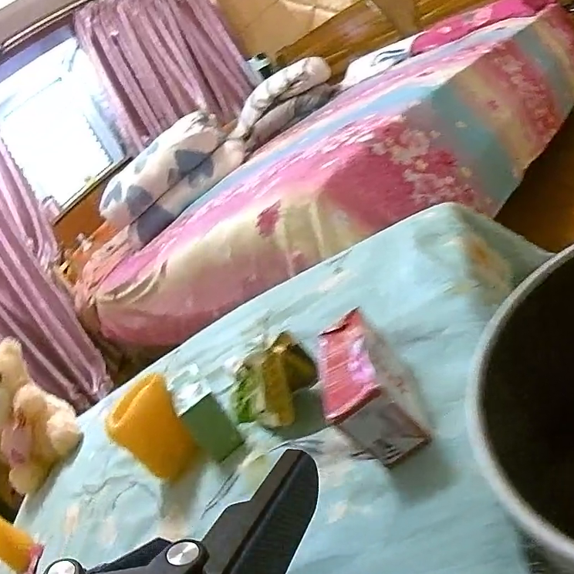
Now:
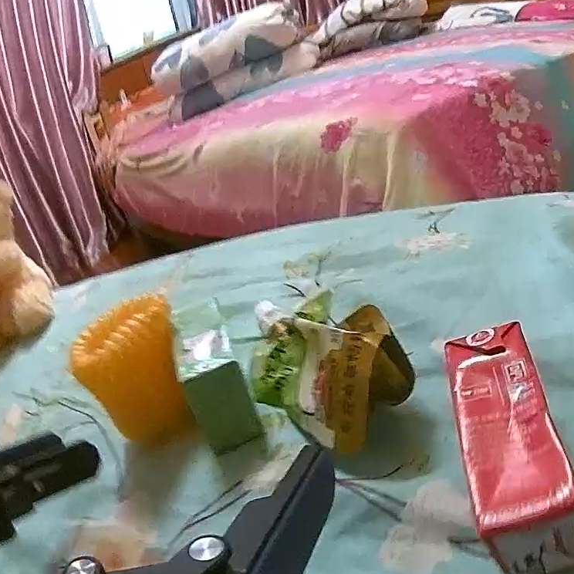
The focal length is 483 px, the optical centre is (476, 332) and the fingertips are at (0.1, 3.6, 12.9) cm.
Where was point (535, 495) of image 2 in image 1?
[356, 393]
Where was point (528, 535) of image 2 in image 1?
[359, 419]
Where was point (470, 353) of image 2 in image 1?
[332, 335]
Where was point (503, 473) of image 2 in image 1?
[343, 390]
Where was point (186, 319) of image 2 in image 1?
[177, 383]
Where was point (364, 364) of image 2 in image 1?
[279, 363]
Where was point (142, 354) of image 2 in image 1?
[152, 412]
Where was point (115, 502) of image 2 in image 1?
[159, 522]
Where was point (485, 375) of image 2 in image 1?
[339, 343]
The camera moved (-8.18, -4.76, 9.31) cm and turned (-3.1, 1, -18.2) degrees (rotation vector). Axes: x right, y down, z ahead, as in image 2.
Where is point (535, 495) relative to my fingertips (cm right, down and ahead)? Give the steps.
Same point in image 1: (356, 393)
Lens distortion: small
Without the rotation = (356, 393) rotated by (3.1, -1, 18.2) degrees = (339, 325)
Shift in x = 339 − 535 = -196 px
Pixels from centre = 339 − 476 = -137 px
Depth = (focal length × move right − pixels from centre × move ahead) ÷ shift = (483 × (-8.18) − (-137) × 9.31) ÷ (-196) = (-3950.94 − (-1275.47)) ÷ (-196) = -2675.47 ÷ (-196) = 13.7 cm
Right of the camera ≈ 1.8 cm
Down from the camera ≈ 4.8 cm
From the fingertips = (right, down, depth) − fingertips = (1.8, 4.8, 13.7) − (0.1, 3.6, 12.9) = (1.7, 1.2, 0.8) cm
Would closing now pinch that exact spot? maybe
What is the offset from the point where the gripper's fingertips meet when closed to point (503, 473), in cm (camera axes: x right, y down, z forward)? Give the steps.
Same point in image 1: (343, 390)
Lens distortion: small
Without the rotation = (343, 390) rotated by (3.1, -1, 18.2) degrees = (327, 319)
Shift in x = 327 − 503 = -176 px
Pixels from centre = 327 − 476 = -149 px
Depth = (focal length × move right − pixels from centre × move ahead) ÷ shift = (483 × (-8.18) − (-149) × 9.31) ÷ (-176) = (-3950.94 − (-1387.19)) ÷ (-176) = -2563.75 ÷ (-176) = 14.6 cm
Right of the camera ≈ 0.9 cm
Down from the camera ≈ 4.4 cm
From the fingertips = (right, down, depth) − fingertips = (0.9, 4.4, 14.6) − (0.1, 3.6, 12.9) = (0.8, 0.8, 1.7) cm
Would closing now pinch that exact spot? maybe
